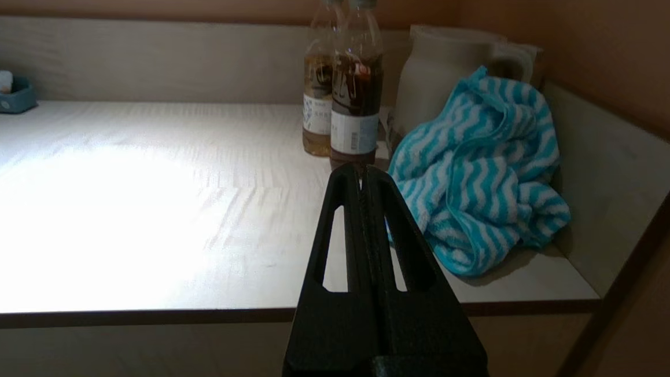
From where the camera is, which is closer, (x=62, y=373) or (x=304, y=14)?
(x=62, y=373)

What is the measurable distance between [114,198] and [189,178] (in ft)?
0.311

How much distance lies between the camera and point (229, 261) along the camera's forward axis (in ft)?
1.249

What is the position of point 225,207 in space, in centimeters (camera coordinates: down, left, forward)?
(2.3, 13.6, 46.2)

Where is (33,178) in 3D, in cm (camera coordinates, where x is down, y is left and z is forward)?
(-1.3, 41.1, 50.0)

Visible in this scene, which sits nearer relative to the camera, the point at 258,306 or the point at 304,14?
the point at 258,306

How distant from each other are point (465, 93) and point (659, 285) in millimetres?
258

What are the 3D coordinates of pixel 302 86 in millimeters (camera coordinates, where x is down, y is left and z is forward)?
(-210, 67, 772)

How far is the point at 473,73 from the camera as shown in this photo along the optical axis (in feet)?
1.391

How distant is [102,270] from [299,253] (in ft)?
0.638

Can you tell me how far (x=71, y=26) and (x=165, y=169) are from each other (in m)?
0.398

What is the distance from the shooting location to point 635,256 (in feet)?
1.076

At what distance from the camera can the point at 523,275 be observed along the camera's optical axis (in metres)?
0.380

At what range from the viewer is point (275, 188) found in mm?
505

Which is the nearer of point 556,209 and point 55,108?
point 556,209

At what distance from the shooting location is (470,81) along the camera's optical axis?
0.420 m

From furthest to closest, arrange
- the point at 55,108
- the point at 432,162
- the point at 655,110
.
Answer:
the point at 55,108 → the point at 432,162 → the point at 655,110

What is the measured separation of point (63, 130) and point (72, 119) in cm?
5.6

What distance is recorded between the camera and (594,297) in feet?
1.172

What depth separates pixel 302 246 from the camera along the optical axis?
407 mm

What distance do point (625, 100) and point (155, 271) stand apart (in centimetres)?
48.4

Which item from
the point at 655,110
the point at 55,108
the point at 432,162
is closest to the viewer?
the point at 655,110

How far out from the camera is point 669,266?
316 mm
